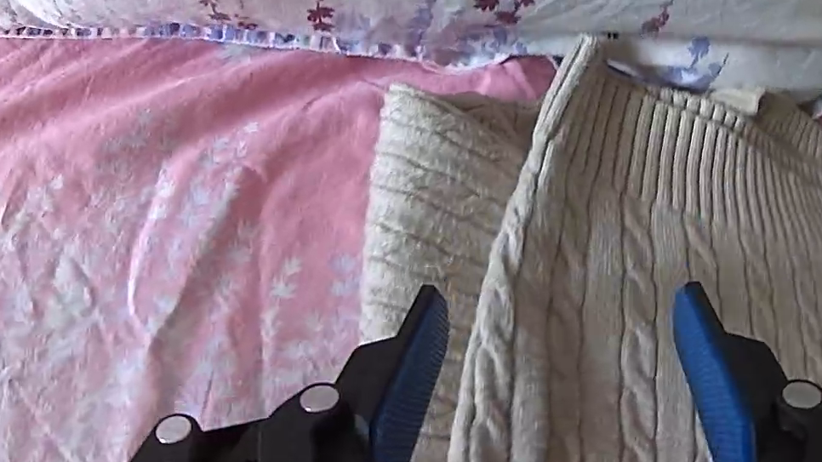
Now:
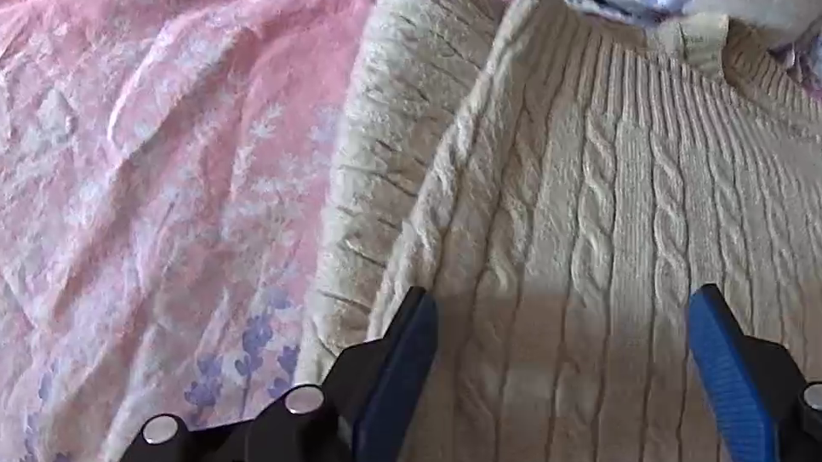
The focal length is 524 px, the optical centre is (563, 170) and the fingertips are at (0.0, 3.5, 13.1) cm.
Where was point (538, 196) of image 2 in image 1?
[585, 295]
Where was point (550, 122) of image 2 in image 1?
[592, 214]
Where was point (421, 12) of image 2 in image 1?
[429, 153]
